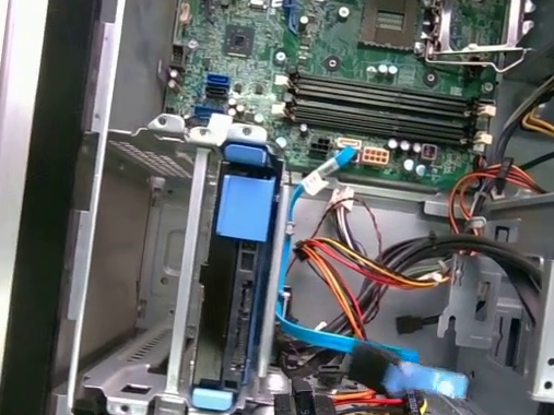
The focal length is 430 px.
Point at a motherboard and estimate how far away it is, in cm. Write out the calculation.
Position in the image: (313, 60)
Edges: (166, 83), (494, 83)
Apparent size = 494 − 166 = 328 px
True size ≈ 24.5 cm
Distance = focal length × true size / apparent size = 430 × 24.5 / 328 = 32.1 cm
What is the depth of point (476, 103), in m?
0.310
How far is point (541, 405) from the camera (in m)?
0.202
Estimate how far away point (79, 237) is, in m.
0.174
